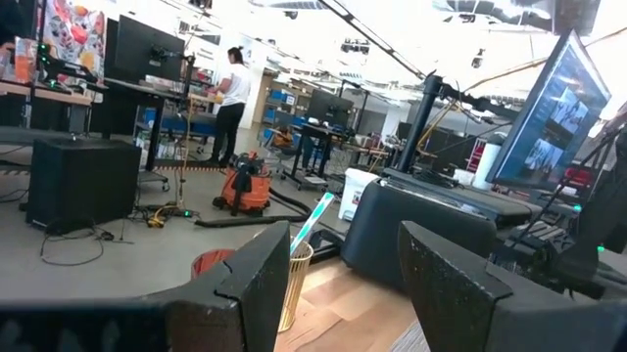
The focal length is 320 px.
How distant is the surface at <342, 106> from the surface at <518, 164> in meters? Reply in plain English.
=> From the surface at <518, 164> to the surface at <342, 106> it is 3.82 meters.
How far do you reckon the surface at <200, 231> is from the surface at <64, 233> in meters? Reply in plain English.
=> The 3D distance between the surface at <200, 231> and the surface at <64, 233> comes to 0.84 meters.
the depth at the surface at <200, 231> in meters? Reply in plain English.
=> Relative to the camera, the surface at <200, 231> sits at a depth of 2.47 meters.
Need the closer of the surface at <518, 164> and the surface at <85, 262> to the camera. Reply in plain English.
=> In the depth comparison of the surface at <518, 164> and the surface at <85, 262>, the closer one is the surface at <518, 164>.
